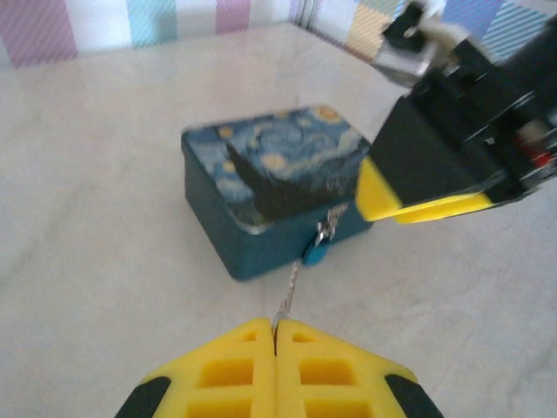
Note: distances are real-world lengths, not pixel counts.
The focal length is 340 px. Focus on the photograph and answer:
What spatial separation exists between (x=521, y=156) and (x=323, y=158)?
165 millimetres

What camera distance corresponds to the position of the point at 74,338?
24.0 cm

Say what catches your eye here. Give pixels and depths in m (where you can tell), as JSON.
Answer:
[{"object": "padlock", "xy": [322, 233], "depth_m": 0.293}, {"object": "key", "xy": [291, 291]}]

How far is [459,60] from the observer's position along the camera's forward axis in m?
0.16

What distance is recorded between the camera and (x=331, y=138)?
0.34 m

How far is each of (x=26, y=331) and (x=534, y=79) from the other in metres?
0.34

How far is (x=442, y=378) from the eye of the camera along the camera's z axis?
0.27 meters

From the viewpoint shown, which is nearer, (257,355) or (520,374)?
(257,355)

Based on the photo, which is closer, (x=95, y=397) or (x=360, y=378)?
(x=360, y=378)

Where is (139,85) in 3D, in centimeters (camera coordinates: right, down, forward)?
(-19.0, -17.7, 48.2)

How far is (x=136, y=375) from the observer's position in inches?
9.08

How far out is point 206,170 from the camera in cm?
27.3

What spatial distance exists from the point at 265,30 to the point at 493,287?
64.1 centimetres

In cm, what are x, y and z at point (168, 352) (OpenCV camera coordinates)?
(-7.6, 10.2, 24.5)

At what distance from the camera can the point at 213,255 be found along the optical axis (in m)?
0.31

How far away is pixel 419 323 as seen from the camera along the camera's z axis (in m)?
0.30

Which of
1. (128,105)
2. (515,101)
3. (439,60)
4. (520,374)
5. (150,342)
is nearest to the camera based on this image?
(515,101)

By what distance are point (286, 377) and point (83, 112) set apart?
45.2 cm
